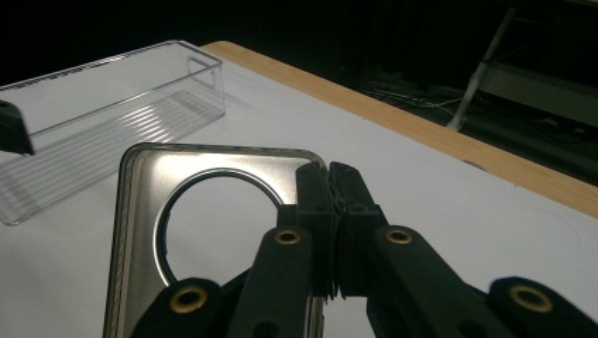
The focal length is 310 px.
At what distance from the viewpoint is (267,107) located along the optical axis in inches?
16.98

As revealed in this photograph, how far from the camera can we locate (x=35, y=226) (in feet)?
0.867

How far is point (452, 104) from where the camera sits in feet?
6.004

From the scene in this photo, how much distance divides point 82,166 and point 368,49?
1421 millimetres

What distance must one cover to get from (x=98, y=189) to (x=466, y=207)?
373 millimetres

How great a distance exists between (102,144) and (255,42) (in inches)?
49.83

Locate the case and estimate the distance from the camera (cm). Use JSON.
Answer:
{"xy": [140, 233], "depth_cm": 9.6}

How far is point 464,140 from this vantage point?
0.439m

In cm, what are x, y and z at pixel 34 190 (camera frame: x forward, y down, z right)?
(28.7, 2.0, -24.9)

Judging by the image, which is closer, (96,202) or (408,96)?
(96,202)

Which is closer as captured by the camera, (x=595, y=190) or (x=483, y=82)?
(x=595, y=190)

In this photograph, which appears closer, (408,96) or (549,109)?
(549,109)

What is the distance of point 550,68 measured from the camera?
1451 mm

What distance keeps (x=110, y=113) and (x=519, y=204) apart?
49.2 centimetres

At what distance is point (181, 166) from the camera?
10.0cm

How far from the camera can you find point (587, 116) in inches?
51.02

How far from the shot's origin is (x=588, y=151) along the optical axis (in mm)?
1539

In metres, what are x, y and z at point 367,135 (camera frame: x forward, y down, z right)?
(0.399, -0.044, 0.091)
